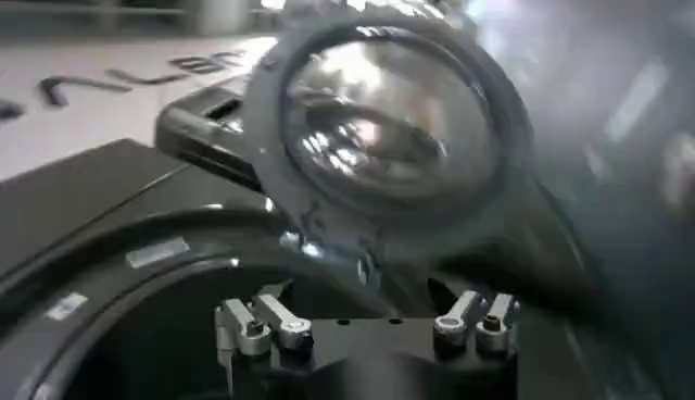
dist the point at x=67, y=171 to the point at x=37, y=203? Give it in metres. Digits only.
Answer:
0.094
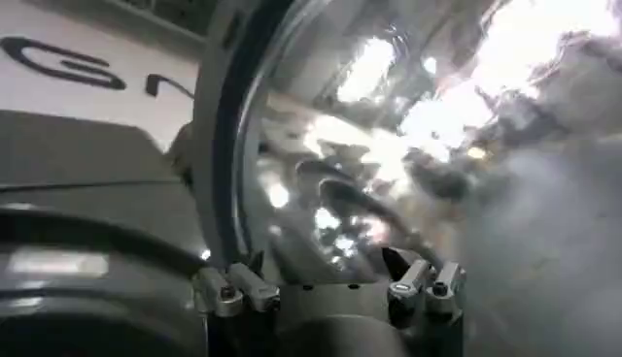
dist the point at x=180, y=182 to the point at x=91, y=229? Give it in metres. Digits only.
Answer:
0.180
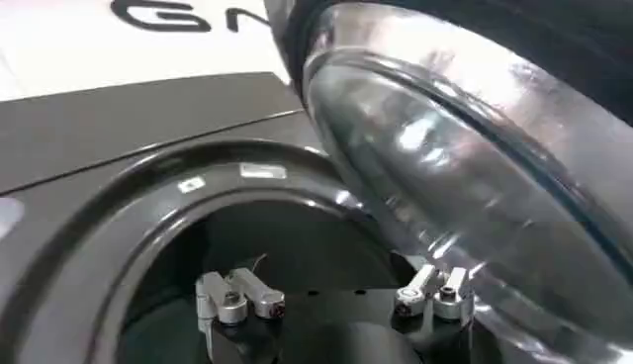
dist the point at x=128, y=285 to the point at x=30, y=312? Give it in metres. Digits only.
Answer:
0.075
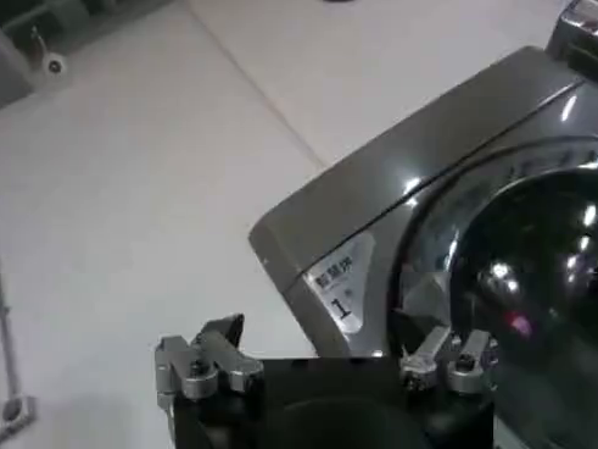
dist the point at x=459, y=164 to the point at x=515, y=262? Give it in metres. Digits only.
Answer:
0.187
